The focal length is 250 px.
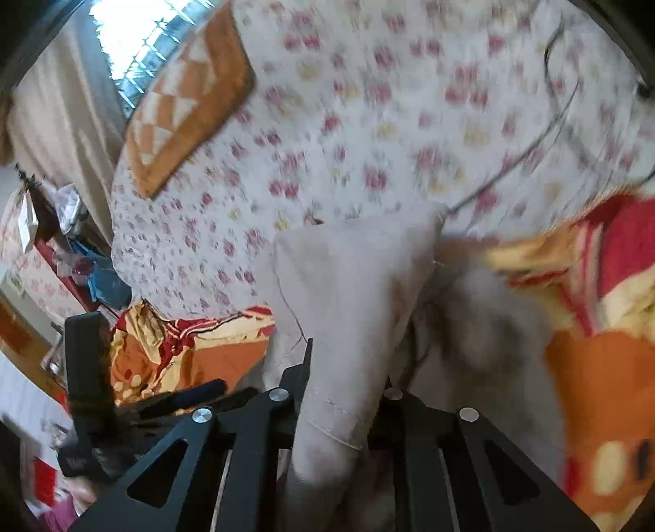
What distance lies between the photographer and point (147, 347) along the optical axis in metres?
0.542

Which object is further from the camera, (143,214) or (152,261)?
(152,261)

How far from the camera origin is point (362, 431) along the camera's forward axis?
0.067 meters

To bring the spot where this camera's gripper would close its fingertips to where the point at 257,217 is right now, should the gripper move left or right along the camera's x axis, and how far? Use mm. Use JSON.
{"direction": "left", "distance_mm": 110}

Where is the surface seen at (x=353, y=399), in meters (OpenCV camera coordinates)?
(0.006, 0.037, 0.072)

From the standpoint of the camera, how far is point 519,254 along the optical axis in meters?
0.204

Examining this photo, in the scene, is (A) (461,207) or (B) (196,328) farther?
(B) (196,328)

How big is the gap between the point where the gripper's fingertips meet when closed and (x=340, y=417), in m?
0.061

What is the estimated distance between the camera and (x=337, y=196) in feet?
0.929

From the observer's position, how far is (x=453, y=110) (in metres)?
0.201

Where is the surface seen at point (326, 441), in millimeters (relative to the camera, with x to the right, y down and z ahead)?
(-2, 48, 64)

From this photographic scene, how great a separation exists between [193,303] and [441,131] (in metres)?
0.547

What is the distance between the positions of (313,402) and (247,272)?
0.339 meters

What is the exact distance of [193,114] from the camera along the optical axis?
0.299 m

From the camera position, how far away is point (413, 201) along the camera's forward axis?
0.245 meters

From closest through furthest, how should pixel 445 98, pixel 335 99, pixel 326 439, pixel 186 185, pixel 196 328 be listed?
pixel 326 439, pixel 445 98, pixel 335 99, pixel 186 185, pixel 196 328

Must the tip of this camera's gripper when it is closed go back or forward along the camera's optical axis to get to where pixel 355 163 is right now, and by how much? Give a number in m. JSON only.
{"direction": "forward", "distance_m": 0.137}

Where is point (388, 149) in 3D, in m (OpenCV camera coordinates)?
(0.061, -0.142, 0.245)

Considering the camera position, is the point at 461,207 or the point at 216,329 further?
the point at 216,329

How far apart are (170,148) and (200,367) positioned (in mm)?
406

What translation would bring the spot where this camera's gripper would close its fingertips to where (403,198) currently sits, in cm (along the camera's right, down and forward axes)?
(7.3, -12.2, 12.0)

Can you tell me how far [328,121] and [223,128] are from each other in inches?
6.90

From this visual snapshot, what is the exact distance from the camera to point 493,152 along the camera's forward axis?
19.1cm

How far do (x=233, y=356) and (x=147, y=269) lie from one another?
46.9 centimetres

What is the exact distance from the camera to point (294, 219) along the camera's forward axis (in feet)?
1.035

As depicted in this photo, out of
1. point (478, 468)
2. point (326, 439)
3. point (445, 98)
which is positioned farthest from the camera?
point (445, 98)

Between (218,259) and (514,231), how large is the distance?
43.7cm
